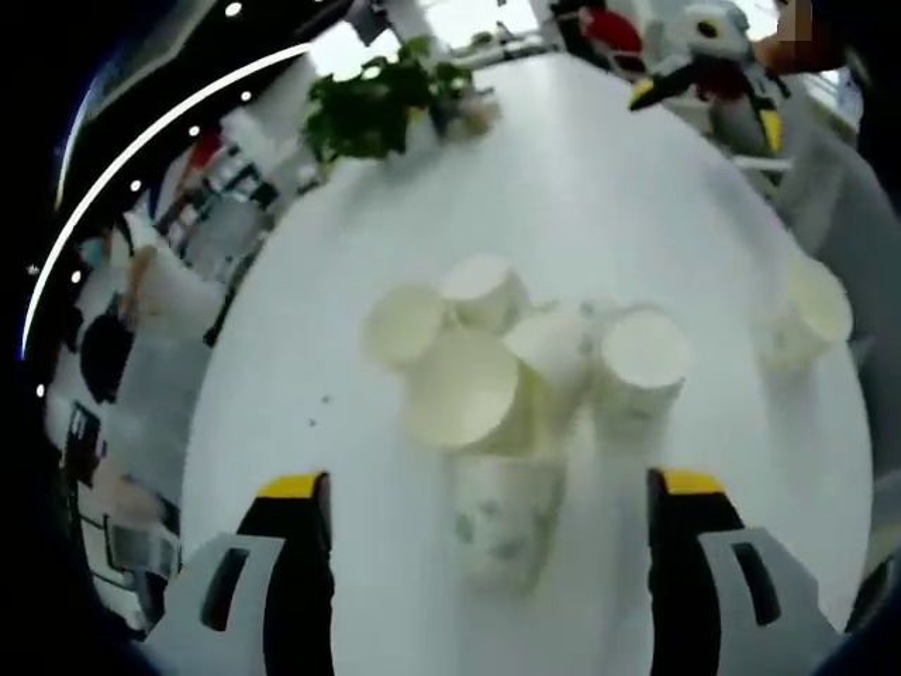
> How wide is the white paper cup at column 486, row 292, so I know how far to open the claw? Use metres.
approx. 0.053 m
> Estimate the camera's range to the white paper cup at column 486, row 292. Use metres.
approx. 0.197 m
